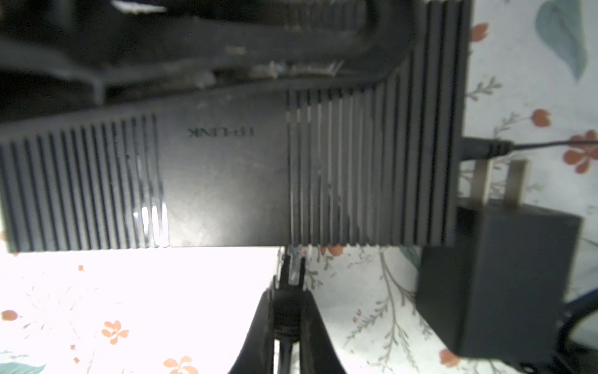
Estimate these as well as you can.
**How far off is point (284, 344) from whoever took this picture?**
0.082 m

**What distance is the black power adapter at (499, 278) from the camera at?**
0.068 m

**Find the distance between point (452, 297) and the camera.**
0.074 m

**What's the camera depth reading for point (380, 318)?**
0.097 m

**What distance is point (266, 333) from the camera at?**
0.068 m

